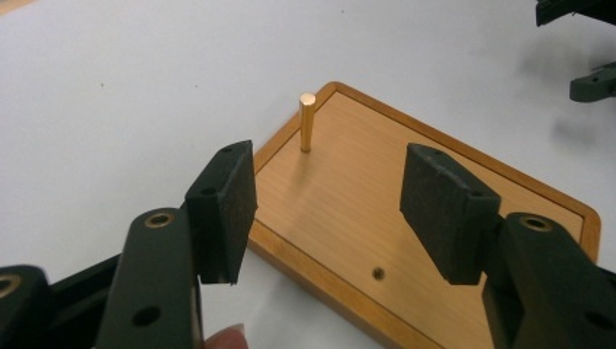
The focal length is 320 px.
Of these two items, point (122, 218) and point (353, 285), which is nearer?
point (353, 285)

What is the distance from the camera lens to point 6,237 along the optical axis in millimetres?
159

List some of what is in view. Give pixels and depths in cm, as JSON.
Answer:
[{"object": "peg", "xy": [307, 122], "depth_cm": 16.0}]

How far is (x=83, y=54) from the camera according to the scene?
24.1cm

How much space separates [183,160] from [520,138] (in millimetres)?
233

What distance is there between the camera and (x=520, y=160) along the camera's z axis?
0.704 ft

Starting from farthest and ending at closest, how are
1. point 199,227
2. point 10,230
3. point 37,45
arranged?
point 37,45 > point 10,230 > point 199,227

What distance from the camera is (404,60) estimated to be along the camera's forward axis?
266 mm

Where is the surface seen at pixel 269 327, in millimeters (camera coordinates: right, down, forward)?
(-18, 71, 146)

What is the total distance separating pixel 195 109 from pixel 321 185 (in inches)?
4.43

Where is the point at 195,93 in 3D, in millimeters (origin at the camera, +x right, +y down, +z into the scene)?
(-81, -58, 227)

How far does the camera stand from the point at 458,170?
0.09m

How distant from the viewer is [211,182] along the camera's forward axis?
8.3 centimetres

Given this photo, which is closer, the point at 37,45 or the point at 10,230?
the point at 10,230

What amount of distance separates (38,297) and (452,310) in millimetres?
139

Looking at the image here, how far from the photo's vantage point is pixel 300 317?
5.88 inches

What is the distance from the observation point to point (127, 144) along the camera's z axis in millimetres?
198

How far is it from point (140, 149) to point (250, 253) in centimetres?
10.0
